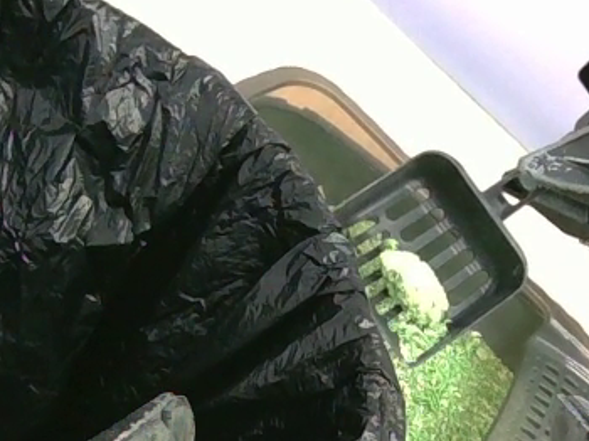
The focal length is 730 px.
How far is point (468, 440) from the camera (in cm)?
52.5
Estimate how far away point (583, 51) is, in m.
0.766
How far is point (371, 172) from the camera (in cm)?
54.1
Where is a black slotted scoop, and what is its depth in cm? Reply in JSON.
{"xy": [423, 211], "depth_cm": 42.8}
